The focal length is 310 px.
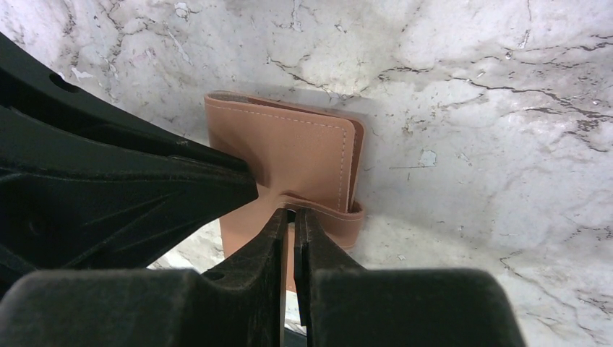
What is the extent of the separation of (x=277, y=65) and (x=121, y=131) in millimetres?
68

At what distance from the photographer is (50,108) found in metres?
0.100

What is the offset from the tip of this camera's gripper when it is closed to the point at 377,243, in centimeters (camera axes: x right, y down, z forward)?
(4.3, 1.8, 1.6)

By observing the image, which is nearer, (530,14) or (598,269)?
(530,14)

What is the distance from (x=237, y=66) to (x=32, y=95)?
0.255 ft

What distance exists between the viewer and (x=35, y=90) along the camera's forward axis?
95 millimetres

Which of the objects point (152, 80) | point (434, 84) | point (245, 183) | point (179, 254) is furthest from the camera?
point (179, 254)

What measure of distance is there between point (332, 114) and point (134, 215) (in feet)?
0.293

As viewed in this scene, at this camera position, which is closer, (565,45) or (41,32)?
(565,45)

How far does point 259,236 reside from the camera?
10.5 cm

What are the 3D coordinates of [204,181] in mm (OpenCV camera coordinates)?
(-41, 2, 122)

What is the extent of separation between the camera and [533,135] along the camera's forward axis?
112 millimetres

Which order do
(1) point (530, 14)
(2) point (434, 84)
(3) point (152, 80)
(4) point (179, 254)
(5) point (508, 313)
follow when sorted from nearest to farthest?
(5) point (508, 313)
(1) point (530, 14)
(2) point (434, 84)
(3) point (152, 80)
(4) point (179, 254)

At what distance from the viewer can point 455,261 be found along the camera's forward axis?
0.151 m

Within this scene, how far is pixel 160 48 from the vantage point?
15.9 centimetres

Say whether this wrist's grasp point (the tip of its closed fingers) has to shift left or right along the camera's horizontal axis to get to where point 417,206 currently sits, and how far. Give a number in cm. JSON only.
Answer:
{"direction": "right", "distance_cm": 5.7}

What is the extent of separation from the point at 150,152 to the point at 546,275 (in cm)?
17.6

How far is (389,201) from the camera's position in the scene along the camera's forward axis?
0.150m

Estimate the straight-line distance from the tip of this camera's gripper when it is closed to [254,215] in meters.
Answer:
0.030

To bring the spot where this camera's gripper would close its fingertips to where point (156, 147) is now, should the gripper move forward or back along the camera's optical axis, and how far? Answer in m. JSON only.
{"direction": "back", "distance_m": 0.026}

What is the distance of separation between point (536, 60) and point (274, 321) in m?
0.115

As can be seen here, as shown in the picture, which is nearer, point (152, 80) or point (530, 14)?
point (530, 14)

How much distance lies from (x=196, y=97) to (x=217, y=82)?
0.017m

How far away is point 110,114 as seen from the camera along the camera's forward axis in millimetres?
114

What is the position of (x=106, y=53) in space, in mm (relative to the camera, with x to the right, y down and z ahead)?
(-115, -70, 176)

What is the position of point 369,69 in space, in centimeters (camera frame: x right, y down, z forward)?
(2.4, -4.2, 12.4)

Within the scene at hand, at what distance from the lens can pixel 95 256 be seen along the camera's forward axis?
0.383 ft
